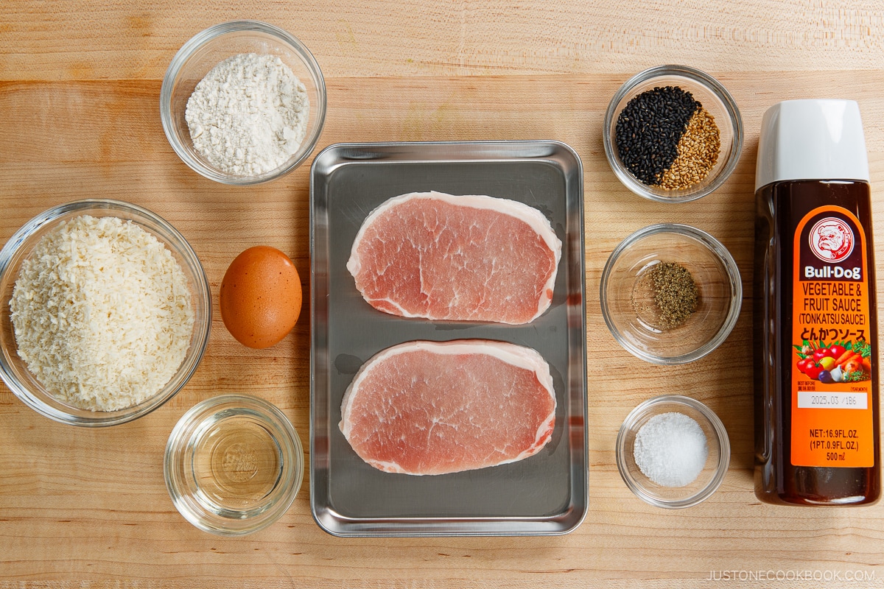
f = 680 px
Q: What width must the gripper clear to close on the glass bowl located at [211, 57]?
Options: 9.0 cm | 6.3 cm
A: 9.0 cm
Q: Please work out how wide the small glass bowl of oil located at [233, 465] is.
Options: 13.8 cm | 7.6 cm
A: 7.6 cm
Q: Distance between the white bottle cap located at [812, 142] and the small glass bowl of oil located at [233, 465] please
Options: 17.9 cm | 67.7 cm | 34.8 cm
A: 34.8 cm
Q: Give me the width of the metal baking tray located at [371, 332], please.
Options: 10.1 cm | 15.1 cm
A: 15.1 cm
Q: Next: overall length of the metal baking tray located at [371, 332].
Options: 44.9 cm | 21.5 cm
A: 21.5 cm
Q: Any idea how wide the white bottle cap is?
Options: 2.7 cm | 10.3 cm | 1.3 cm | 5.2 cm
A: 5.2 cm
